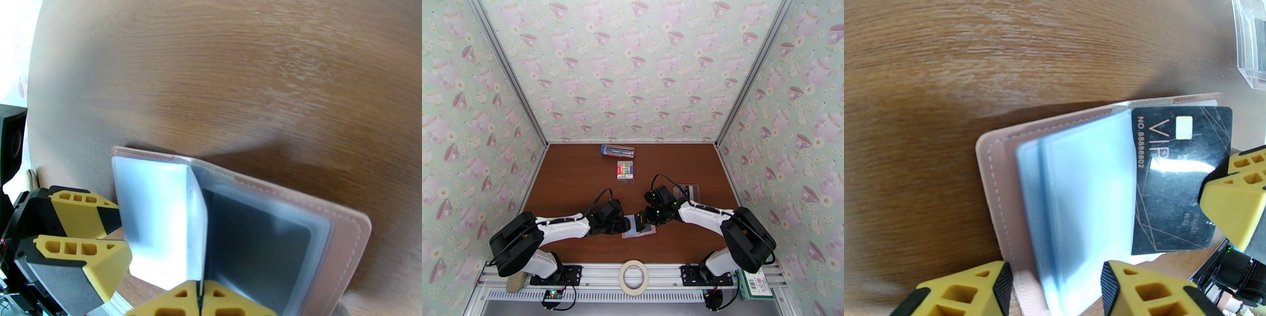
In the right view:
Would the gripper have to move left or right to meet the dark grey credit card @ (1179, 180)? right
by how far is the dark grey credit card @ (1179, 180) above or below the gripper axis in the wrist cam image up by 23 mm
